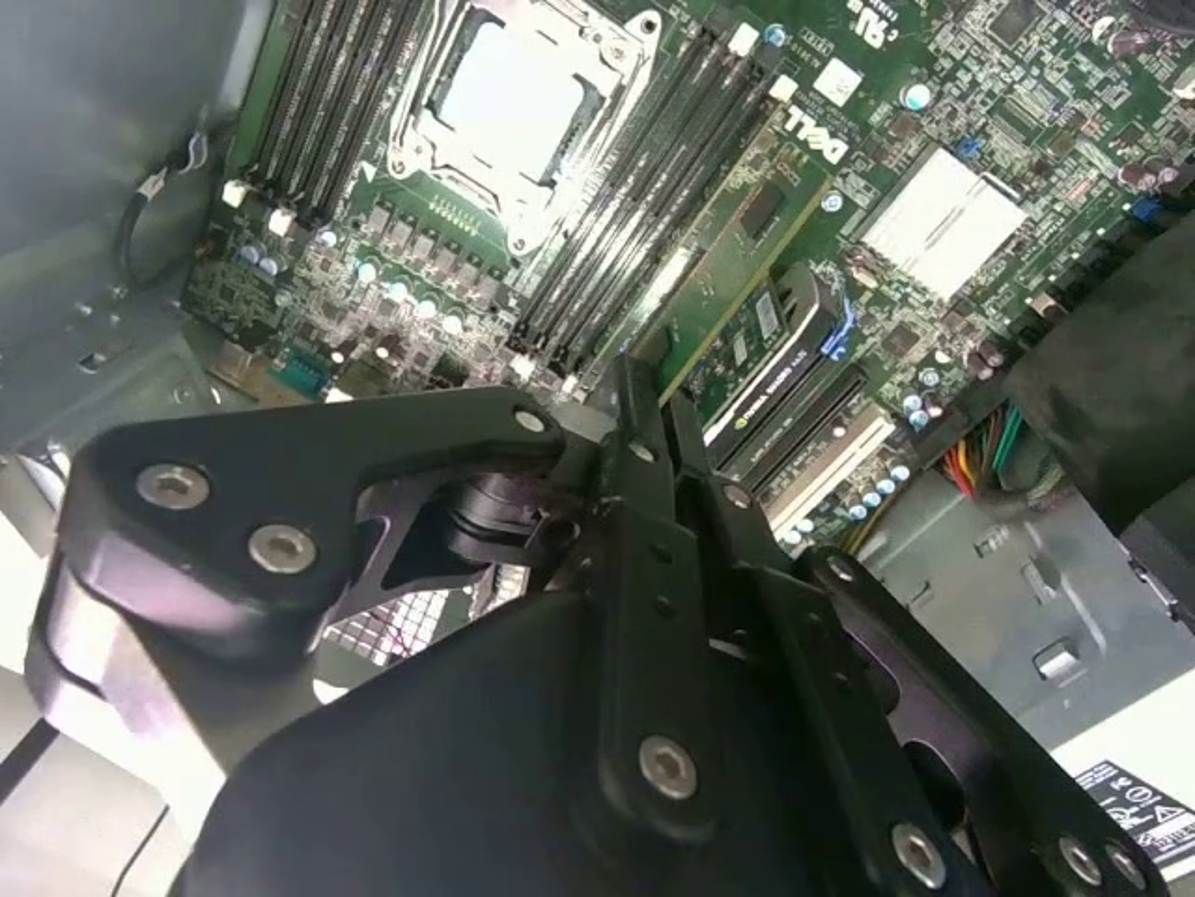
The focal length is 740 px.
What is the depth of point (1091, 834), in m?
0.087
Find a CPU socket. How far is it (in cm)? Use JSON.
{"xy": [520, 92], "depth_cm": 26.8}
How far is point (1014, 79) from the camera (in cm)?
25.5
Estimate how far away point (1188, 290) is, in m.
0.230
